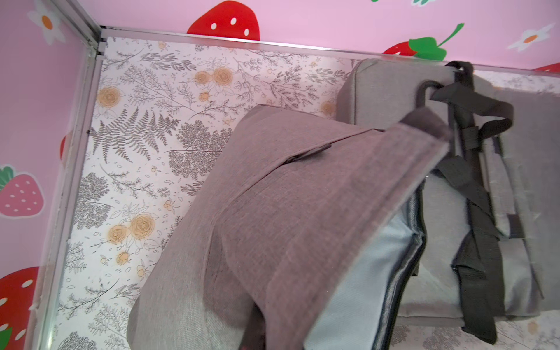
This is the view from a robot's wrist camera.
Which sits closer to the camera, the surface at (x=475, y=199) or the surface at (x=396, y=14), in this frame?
The surface at (x=475, y=199).

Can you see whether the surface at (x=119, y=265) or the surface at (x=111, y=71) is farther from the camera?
The surface at (x=111, y=71).

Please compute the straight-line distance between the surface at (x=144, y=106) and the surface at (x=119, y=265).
~0.267 metres.

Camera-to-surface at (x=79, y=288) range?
~0.311 metres.

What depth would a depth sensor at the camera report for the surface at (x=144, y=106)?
~0.371 metres.

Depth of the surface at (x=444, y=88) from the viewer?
~0.342 metres.

